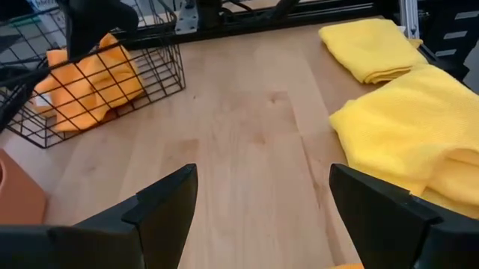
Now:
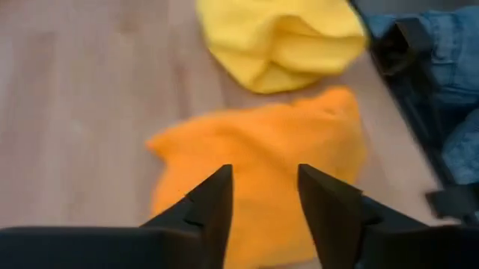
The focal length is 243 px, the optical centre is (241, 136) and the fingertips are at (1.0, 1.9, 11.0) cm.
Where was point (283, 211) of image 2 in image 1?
out of view
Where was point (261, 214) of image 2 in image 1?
out of view
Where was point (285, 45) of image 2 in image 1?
[449, 173]
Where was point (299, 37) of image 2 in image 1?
[469, 168]
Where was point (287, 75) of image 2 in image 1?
[448, 203]
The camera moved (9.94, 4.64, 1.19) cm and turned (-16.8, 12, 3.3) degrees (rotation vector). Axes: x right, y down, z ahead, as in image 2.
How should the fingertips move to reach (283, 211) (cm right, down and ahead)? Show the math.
In image 1: out of view, so can't triangulate
Depth by eye ≈ 19.1 cm
Right of the camera = (x - centre x) · depth / focal length = (283 - 241) · 19.1 / 243 = 3.3 cm
Down from the camera = (y - centre y) · depth / focal length = (211 - 136) · 19.1 / 243 = 5.9 cm
From the fingertips = (right, down, depth) - fingertips = (3.3, 5.9, 19.1) - (1.0, 1.9, 11.0) = (2.3, 4.0, 8.1) cm
Is that point where the fingertips would close? no
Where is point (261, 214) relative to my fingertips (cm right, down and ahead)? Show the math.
In image 1: out of view, so can't triangulate
Depth by eye ≈ 18.9 cm
Right of the camera = (x - centre x) · depth / focal length = (261 - 241) · 18.9 / 243 = 1.6 cm
Down from the camera = (y - centre y) · depth / focal length = (214 - 136) · 18.9 / 243 = 6.1 cm
From the fingertips = (right, down, depth) - fingertips = (1.6, 6.1, 18.9) - (1.0, 1.9, 11.0) = (0.6, 4.2, 7.9) cm
Is that point where the fingertips would close? no
